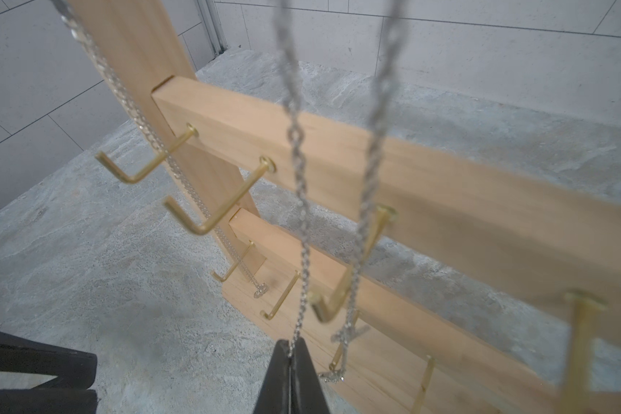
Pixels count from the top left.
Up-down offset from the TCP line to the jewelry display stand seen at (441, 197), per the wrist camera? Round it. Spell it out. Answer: up seven centimetres
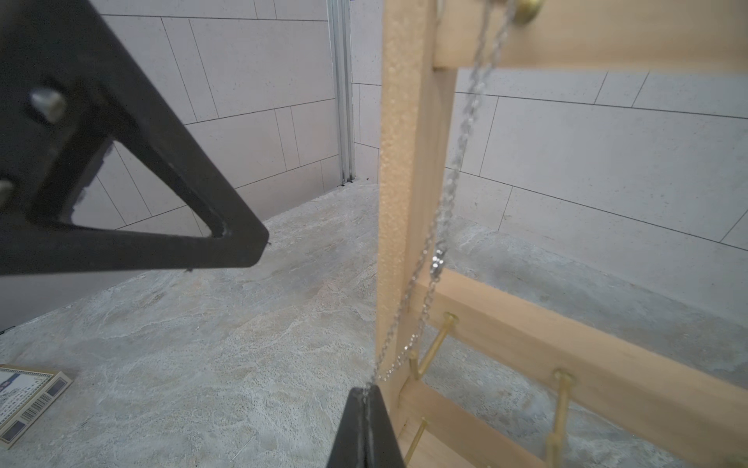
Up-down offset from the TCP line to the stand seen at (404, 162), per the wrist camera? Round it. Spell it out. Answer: up seven centimetres
